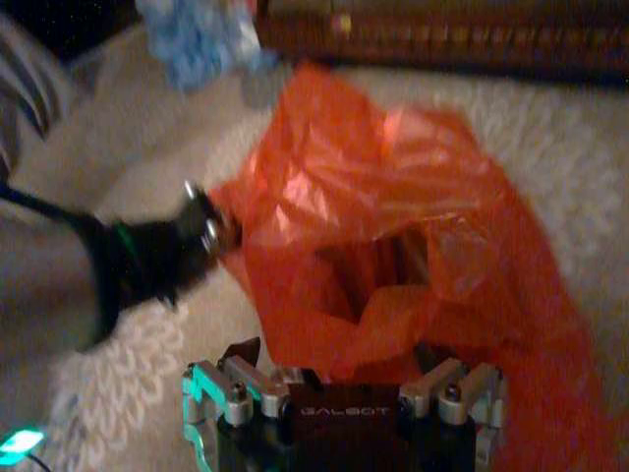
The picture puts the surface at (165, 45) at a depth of 1104 millimetres.
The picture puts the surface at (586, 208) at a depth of 543 millimetres.
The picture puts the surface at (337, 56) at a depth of 874 millimetres.
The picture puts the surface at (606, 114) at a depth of 608 millimetres.
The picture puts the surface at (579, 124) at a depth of 617 millimetres.
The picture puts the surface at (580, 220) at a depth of 537 millimetres.
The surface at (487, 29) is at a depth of 638 millimetres.
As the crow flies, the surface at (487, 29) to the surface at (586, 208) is 317 millimetres.
